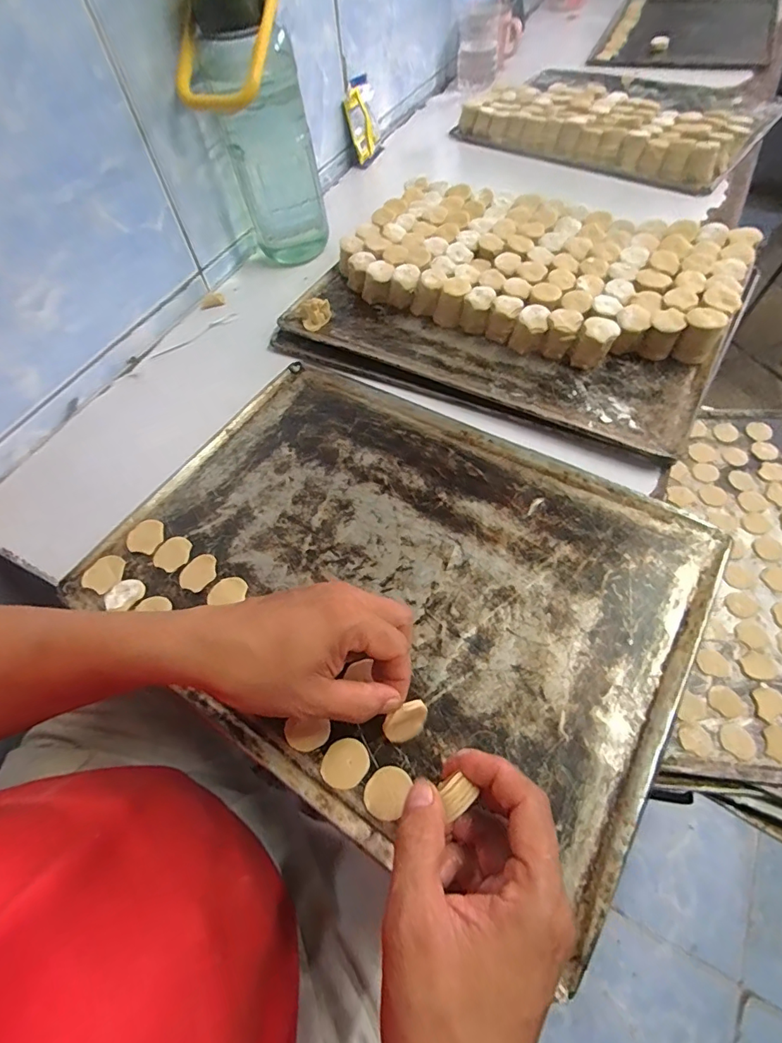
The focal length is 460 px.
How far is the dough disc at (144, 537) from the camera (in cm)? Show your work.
Endpoints: (126, 538), (164, 538)
Actual size ≈ 3.4 cm
Size in pixels = 164 - 126 = 38 px
Distance = focal length · actual size / size in pixels = 460 · 3.4 / 38 = 41.2 cm
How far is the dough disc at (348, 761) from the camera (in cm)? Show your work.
Endpoints: (346, 737), (346, 791)
Actual size ≈ 3.6 cm
Size in pixels = 791 - 737 = 54 px
Distance = focal length · actual size / size in pixels = 460 · 3.6 / 54 = 30.7 cm
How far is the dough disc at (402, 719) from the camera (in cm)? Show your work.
Endpoints: (385, 736), (426, 707)
Actual size ≈ 3.4 cm
Size in pixels = √((426 - 385)² + (736 - 707)²) = 50 px
Distance = focal length · actual size / size in pixels = 460 · 3.4 / 50 = 31.3 cm
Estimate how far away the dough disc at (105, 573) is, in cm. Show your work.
Endpoints: (85, 588), (120, 557)
Actual size ≈ 4.1 cm
Size in pixels = √((120 - 85)² + (588 - 557)²) = 47 px
Distance = focal length · actual size / size in pixels = 460 · 4.1 / 47 = 40.1 cm
